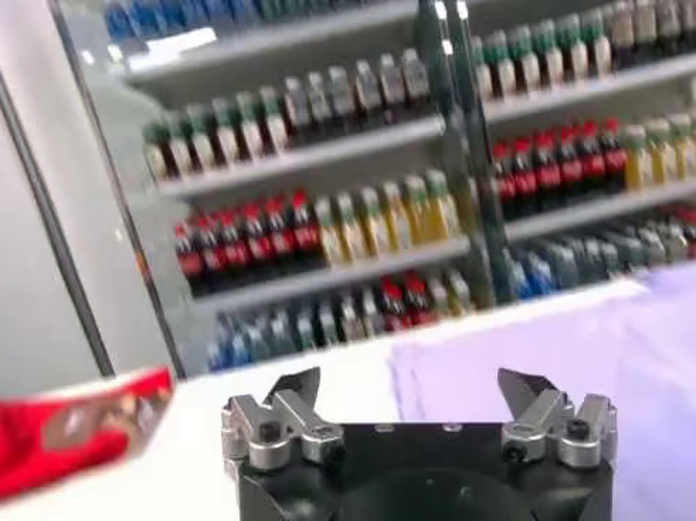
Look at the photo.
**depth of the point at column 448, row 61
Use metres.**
1.20

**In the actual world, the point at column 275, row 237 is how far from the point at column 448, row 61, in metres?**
0.64

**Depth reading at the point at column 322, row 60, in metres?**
1.32

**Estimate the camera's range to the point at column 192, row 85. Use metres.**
1.29

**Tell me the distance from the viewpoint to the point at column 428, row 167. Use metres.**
1.40

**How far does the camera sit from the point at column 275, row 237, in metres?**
1.26

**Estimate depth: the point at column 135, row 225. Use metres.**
1.33

